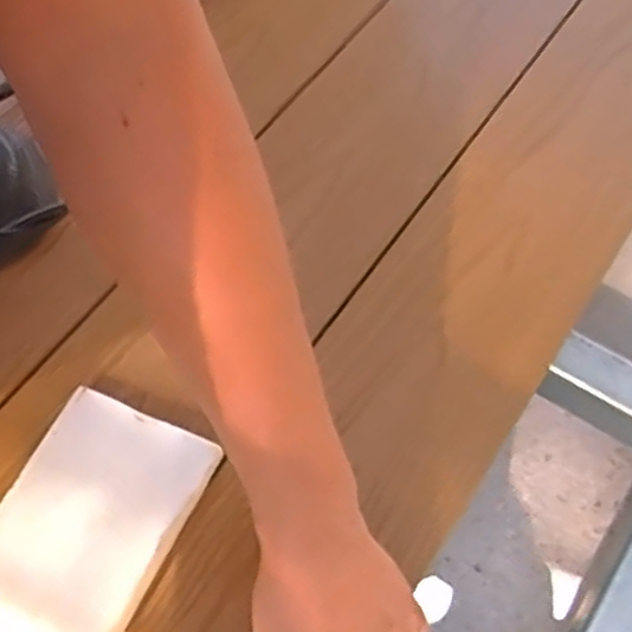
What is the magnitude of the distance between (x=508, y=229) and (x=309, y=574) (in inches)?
14.11

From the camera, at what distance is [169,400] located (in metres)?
0.494

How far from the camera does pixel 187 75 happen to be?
1.011 feet

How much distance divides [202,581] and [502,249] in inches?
13.52

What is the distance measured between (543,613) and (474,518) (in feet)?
0.282

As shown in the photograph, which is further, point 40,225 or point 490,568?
point 490,568

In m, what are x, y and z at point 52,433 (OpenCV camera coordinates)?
(-0.164, 0.073, 0.466)

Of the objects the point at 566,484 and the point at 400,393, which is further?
the point at 566,484

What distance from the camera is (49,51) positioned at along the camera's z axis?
0.977 feet

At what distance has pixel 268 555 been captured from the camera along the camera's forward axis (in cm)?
35.6

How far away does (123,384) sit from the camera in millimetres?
499

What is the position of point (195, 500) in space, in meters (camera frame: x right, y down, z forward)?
(-0.071, 0.109, 0.447)

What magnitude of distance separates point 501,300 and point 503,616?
238 millimetres

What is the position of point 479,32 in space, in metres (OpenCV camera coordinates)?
(0.149, -0.258, 0.741)

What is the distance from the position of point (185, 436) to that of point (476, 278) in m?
0.262

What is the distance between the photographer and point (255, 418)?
34.0cm

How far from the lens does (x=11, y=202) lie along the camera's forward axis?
0.513 metres

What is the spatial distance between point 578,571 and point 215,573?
1.007 feet

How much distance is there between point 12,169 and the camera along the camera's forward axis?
52.3cm

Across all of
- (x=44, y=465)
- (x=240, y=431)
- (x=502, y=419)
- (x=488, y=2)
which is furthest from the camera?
(x=488, y=2)

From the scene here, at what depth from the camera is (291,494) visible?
0.349 meters

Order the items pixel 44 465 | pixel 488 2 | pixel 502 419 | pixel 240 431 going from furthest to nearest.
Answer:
pixel 488 2 > pixel 502 419 > pixel 44 465 > pixel 240 431

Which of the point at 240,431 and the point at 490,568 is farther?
the point at 490,568
